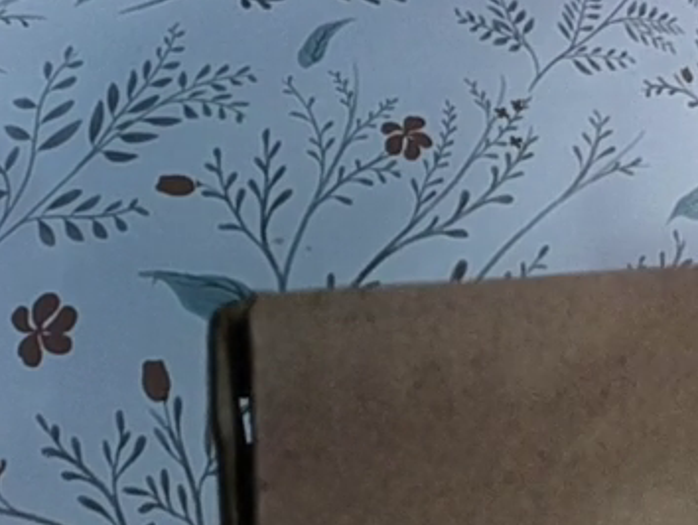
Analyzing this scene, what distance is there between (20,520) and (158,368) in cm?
4.6

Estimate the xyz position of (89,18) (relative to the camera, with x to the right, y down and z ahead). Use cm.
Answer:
(-7.6, -7.2, 17.9)

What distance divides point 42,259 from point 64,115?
42 millimetres

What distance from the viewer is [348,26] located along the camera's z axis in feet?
0.627

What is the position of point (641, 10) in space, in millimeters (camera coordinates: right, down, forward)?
(109, -88, 218)

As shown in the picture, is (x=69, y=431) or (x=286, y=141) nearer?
(x=69, y=431)

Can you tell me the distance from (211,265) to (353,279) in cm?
3.4

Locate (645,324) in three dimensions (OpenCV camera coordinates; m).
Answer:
(0.030, 0.006, 0.063)

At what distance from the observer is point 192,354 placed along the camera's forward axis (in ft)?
0.481

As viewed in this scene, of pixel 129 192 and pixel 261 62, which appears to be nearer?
pixel 129 192

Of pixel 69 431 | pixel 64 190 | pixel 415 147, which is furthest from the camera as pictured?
pixel 415 147

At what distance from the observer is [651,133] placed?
0.195 m

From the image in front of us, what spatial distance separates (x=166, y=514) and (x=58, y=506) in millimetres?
24

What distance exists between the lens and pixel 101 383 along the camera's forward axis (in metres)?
0.141

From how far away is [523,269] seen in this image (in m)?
0.168

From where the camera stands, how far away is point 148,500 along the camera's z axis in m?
0.133

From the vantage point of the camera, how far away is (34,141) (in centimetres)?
16.1

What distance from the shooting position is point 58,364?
0.140 metres

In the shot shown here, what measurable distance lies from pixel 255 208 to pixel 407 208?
0.038 m

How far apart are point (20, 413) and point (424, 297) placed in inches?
4.41

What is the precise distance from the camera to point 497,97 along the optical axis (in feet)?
0.620

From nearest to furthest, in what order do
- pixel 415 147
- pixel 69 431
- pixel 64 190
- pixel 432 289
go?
pixel 432 289 → pixel 69 431 → pixel 64 190 → pixel 415 147
